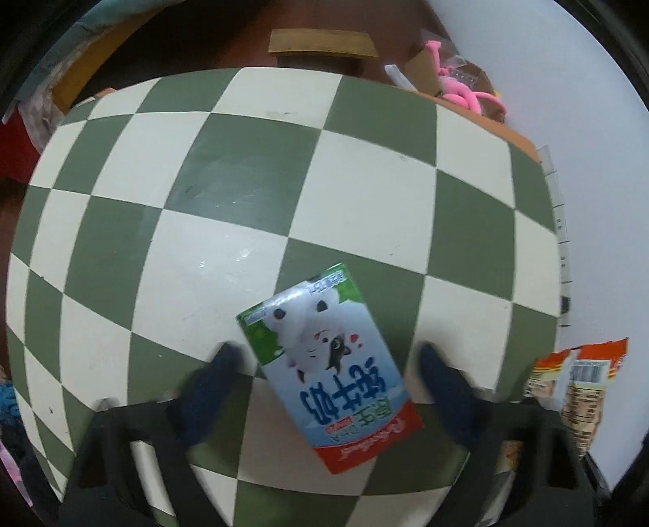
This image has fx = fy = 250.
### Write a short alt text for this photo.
A gripper reaches toward a cartoon cow package on a green and white checkered surface.

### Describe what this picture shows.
A green and white checkered tabletop seen from above with a colorful package showing a cartoon cow lying on it, a shiny orange snack-like bag at the right, and dark gripper fingers at the bottom.

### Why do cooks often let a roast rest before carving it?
Resting helps the meat hold on to its juices when it is cut.

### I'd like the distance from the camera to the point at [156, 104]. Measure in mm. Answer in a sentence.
The point at [156, 104] has a depth from the camera of 120 mm.

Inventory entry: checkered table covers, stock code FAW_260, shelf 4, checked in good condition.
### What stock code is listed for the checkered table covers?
FAW_260

